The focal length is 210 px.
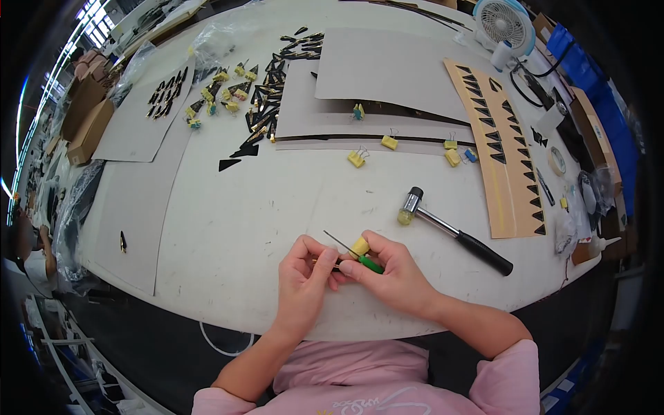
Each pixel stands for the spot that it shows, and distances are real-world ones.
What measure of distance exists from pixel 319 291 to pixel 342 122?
0.279 m

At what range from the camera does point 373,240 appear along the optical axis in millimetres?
241

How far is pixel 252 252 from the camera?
12.28 inches

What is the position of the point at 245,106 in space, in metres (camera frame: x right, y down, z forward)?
(-0.175, -0.223, 0.403)

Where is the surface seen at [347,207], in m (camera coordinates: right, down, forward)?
(0.032, -0.003, 0.325)

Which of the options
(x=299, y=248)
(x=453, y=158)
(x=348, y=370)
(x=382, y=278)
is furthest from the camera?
(x=453, y=158)

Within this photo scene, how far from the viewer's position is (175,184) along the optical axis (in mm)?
361

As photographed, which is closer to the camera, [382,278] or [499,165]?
[382,278]

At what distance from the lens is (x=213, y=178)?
1.179 ft

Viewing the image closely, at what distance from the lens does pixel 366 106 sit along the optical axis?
13.92 inches

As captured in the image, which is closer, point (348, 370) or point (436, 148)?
point (348, 370)

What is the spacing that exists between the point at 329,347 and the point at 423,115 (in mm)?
477

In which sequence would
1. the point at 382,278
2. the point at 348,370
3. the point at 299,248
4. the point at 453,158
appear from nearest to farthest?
the point at 382,278
the point at 299,248
the point at 348,370
the point at 453,158

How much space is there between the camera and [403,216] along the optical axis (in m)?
0.293

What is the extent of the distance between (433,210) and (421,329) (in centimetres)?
18.9

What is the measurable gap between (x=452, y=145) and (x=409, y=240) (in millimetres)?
203

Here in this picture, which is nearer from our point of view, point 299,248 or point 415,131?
point 299,248

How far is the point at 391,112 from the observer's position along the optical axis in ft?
1.172

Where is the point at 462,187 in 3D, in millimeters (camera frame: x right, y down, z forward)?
(241, -38, 321)

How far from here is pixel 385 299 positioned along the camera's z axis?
21.3 cm

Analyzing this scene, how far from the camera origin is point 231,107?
1.262ft

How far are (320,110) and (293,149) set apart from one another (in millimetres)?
99

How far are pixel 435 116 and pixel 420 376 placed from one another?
500 millimetres
